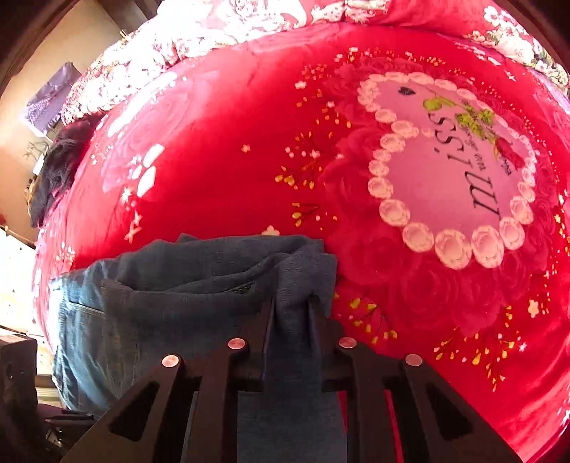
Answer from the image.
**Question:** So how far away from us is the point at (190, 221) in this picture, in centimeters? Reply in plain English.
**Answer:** It's 17.0 cm away.

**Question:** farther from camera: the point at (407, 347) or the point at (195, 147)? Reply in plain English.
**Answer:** It would be the point at (195, 147).

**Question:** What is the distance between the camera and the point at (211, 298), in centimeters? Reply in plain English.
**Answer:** It's about 11.6 cm away.

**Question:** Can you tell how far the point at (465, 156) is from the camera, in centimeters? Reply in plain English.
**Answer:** I'd say 12.8 cm.

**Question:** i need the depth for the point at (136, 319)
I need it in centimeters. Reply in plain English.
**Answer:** Somewhere near 11.4 cm.

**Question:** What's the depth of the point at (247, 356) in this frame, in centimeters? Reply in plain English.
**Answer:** That's 7.3 cm.

